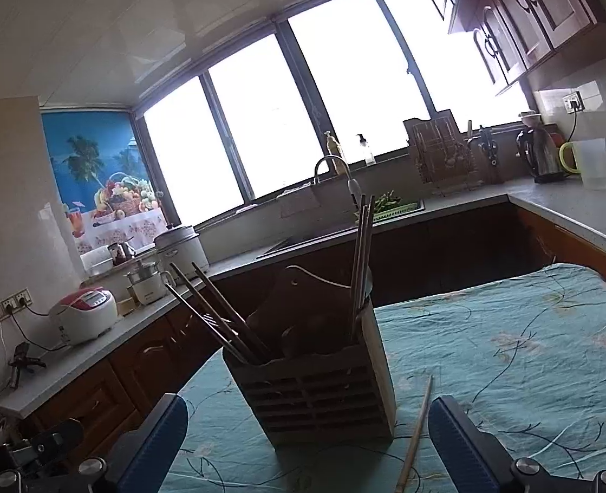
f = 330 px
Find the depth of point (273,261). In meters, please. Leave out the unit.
1.49

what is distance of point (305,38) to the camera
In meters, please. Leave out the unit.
1.90

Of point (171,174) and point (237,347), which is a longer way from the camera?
point (171,174)

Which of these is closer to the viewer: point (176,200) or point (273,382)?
point (273,382)

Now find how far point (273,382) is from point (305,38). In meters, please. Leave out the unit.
2.21

